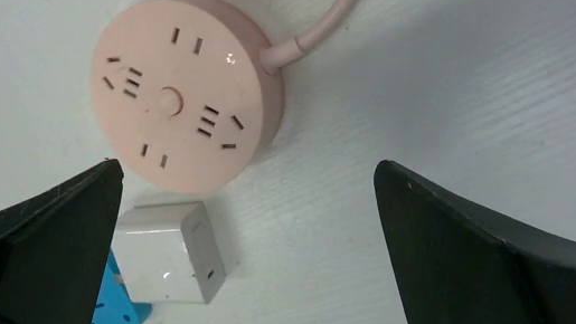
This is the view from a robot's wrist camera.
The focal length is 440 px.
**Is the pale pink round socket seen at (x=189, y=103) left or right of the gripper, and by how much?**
2.9 centimeters to the left, more or less.

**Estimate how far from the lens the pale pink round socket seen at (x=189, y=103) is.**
Approximately 21.4 centimeters.

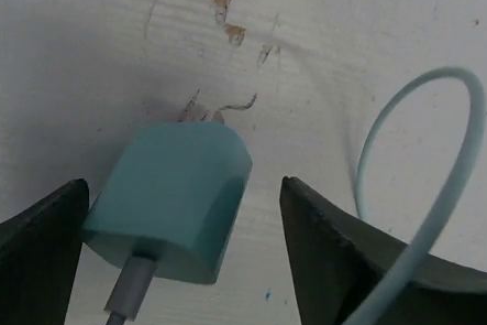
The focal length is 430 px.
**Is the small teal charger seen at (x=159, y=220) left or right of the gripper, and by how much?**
0.5 centimeters to the left, more or less.

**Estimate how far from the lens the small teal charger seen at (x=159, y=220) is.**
Approximately 11.7 centimeters.

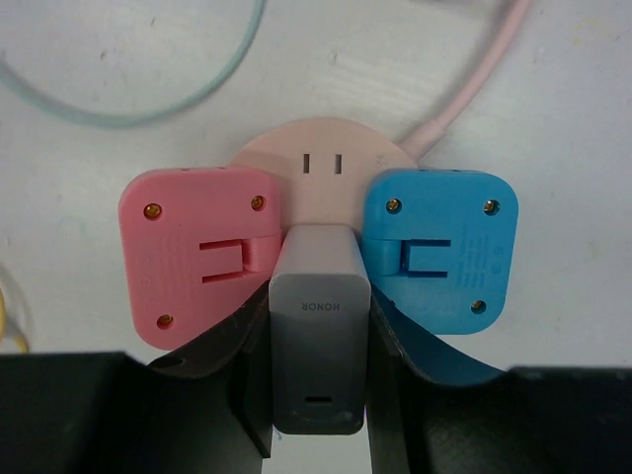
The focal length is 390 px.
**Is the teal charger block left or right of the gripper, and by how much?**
4.4 centimeters to the right, more or less.

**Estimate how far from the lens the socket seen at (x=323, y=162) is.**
Approximately 15.3 centimeters.

